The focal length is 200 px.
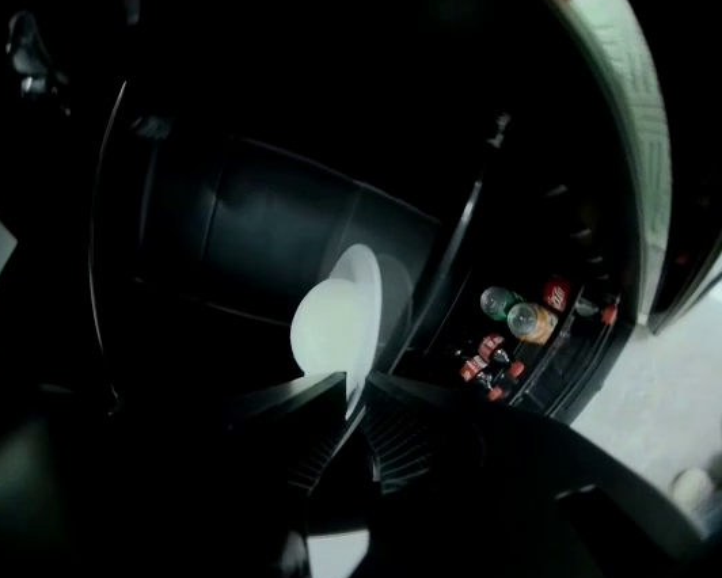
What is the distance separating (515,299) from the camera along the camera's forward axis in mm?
315

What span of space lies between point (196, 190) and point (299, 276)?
8.30 inches

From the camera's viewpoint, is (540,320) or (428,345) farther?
(428,345)

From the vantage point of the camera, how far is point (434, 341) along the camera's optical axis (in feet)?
1.53

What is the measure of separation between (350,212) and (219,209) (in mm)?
203

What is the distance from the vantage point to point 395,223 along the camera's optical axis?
1.091 ft

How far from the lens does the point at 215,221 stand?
261 millimetres

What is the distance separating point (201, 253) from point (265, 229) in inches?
4.47

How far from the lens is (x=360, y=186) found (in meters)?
0.29

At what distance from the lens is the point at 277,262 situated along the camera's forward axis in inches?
12.23

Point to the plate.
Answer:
(344, 315)

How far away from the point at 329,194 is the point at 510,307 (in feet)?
1.17

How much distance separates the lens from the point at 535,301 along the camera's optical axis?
0.29 metres

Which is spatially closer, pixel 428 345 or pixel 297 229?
pixel 297 229

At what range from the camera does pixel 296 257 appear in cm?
31.6

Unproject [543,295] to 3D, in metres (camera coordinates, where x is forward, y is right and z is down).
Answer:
(0.284, 0.308, 0.014)

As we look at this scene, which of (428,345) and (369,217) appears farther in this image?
(428,345)

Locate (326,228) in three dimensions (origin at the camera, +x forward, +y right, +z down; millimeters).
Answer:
(311, -54, -95)
